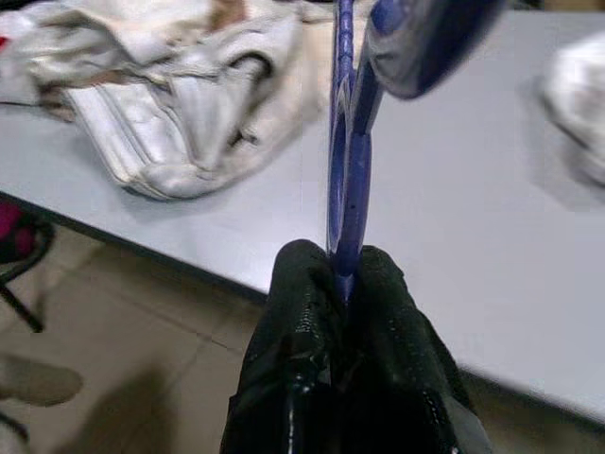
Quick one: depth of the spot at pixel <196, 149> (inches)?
roughly 12.7 inches
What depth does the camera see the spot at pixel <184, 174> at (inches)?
roughly 12.0 inches
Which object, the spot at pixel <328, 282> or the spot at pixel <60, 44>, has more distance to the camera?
the spot at pixel <60, 44>
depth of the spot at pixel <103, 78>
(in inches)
roughly 17.9 inches
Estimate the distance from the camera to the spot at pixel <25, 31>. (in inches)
roughly 18.3 inches
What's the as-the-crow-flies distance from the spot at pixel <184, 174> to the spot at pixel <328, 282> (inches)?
roughly 10.0 inches
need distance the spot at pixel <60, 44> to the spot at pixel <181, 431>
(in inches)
roughly 30.5 inches
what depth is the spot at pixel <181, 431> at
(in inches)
roughly 33.3 inches
